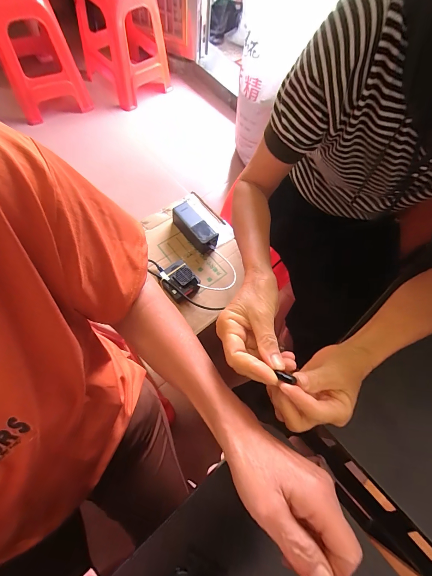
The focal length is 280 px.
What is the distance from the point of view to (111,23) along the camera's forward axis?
129.3 cm

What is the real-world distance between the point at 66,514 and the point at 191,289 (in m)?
0.426

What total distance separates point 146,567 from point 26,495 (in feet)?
0.503

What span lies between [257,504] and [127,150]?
1.864m

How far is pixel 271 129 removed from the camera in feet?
1.269

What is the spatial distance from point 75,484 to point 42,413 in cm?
19.7

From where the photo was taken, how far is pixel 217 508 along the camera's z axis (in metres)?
0.311

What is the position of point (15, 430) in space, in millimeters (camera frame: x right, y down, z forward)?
(-168, 119, 233)

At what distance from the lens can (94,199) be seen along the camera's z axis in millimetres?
259

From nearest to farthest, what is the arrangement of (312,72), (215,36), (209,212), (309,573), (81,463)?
(309,573), (312,72), (81,463), (209,212), (215,36)

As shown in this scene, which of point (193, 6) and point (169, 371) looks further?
point (193, 6)

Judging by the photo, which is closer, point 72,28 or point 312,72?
point 312,72

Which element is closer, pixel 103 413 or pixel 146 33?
pixel 103 413

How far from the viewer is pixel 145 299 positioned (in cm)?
33.1

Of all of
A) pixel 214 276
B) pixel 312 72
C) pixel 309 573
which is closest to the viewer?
pixel 309 573

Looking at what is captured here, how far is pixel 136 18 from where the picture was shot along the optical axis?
149.8 centimetres

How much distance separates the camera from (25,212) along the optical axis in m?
0.177

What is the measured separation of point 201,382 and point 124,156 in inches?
69.12

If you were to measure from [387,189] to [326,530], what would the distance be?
1.522 ft

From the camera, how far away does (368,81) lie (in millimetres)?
316

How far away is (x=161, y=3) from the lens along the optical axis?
1445 mm

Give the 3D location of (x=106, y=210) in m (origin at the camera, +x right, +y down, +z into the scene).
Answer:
(-0.108, -0.076, 0.276)

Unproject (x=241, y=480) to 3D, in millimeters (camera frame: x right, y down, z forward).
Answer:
(21, 155, 224)
